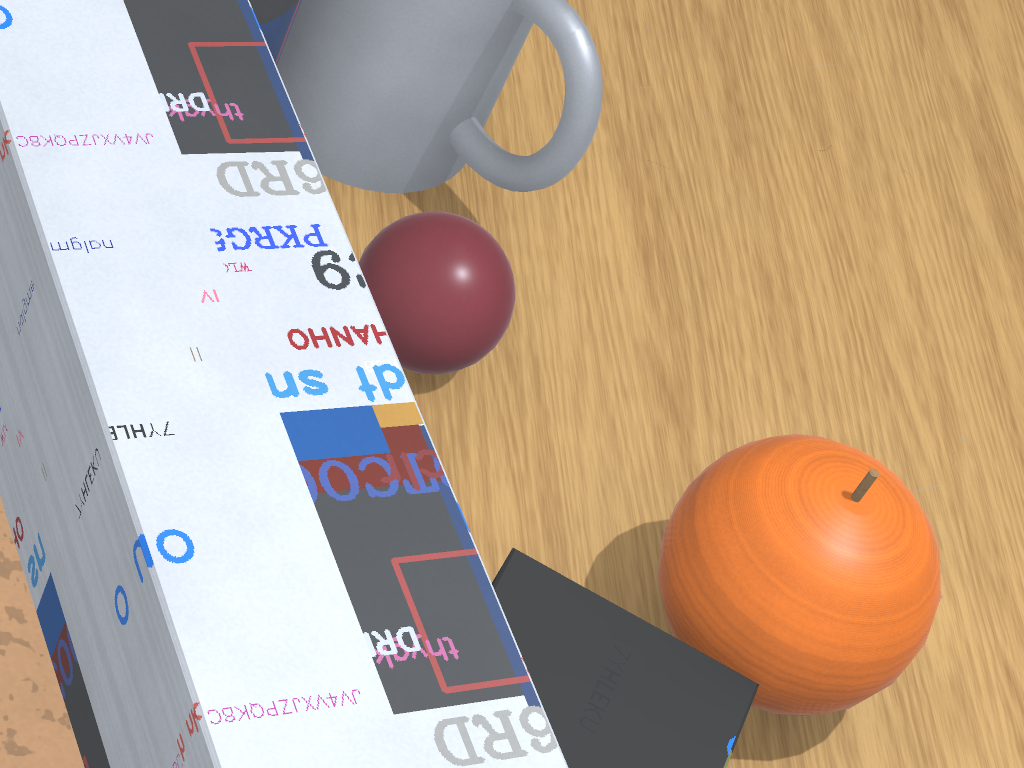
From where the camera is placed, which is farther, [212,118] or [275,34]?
[275,34]

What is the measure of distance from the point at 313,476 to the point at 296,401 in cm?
1.6

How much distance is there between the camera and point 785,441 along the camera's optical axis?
2.003 ft

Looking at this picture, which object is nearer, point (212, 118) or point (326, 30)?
point (212, 118)

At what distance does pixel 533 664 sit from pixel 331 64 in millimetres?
188

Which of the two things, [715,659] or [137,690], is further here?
[715,659]

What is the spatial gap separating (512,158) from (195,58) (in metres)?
0.221

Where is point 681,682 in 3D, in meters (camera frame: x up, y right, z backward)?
(-0.071, 0.040, -0.588)

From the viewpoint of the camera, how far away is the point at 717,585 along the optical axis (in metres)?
0.592

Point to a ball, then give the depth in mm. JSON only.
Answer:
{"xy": [439, 290], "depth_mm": 631}

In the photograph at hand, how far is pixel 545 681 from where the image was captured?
57.4 cm

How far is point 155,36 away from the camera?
1.544 feet

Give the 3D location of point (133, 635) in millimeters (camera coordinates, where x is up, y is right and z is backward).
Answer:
(-41, -61, -401)

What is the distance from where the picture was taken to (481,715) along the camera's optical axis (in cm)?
39.6

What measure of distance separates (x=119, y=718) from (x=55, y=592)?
3.5cm

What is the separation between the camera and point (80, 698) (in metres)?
0.427

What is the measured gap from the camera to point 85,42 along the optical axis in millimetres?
463

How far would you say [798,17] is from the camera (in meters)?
0.824
